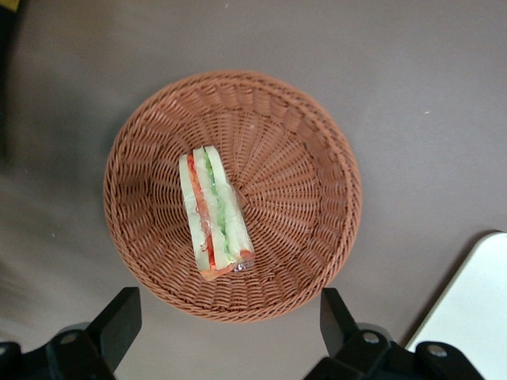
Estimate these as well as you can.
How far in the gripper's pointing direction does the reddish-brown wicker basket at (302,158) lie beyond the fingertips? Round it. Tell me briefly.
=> That'd be 9 inches.
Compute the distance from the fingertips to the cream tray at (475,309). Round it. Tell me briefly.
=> I estimate 16 inches.
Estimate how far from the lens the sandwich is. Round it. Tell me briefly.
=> That's 12 inches.
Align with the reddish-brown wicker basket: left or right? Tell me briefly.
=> The reddish-brown wicker basket? right.
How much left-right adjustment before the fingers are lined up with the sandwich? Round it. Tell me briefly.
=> My estimate is 1 inch to the left.
